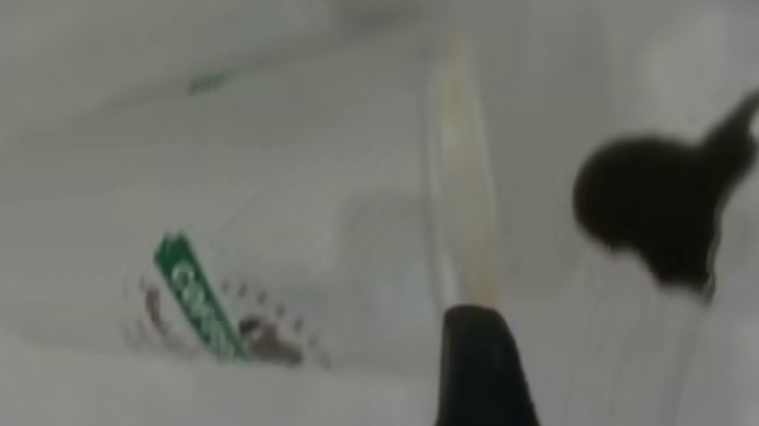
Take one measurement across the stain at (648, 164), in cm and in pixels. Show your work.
Real span ≈ 3.8 cm
Endpoints: (598, 148), (731, 192)
Span in pixels = √((731 - 598)² + (192 - 148)²) = 140 px
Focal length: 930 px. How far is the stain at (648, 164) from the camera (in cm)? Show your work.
Distance from the camera = focal length · real span / span in pixels = 930 · 3.8 / 140 = 25.2 cm
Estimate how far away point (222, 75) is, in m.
0.282
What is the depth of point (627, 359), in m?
0.273
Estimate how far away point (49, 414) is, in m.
0.302
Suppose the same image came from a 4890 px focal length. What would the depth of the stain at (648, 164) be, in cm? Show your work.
Distance from the camera = focal length · real span / span in pixels = 4890 · 3.8 / 140 = 132.7 cm
